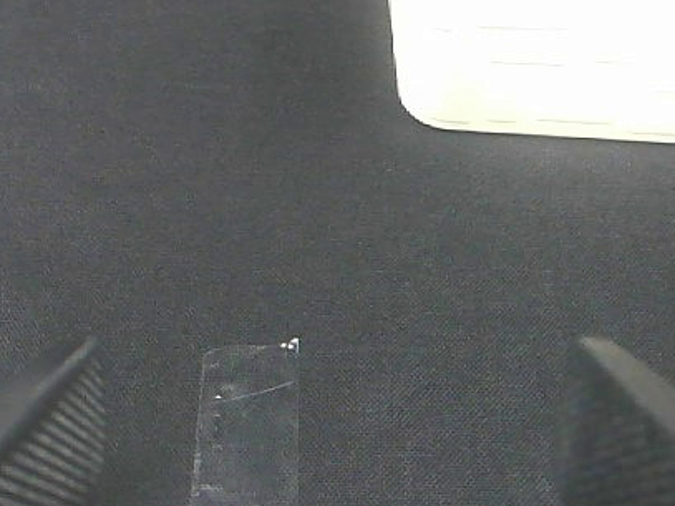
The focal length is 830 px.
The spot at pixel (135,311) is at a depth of 42.1 cm.
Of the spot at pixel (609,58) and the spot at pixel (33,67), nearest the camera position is the spot at pixel (609,58).
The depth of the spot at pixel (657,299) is 41.4 cm.
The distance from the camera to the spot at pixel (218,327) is 41.5 cm.
